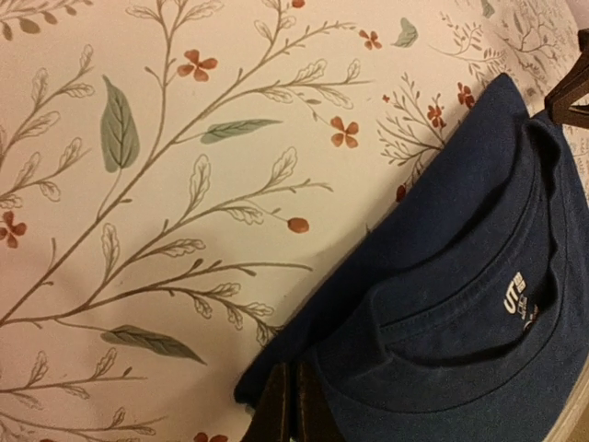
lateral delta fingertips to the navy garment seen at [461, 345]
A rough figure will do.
right 7cm
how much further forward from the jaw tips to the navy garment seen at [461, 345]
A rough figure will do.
2cm
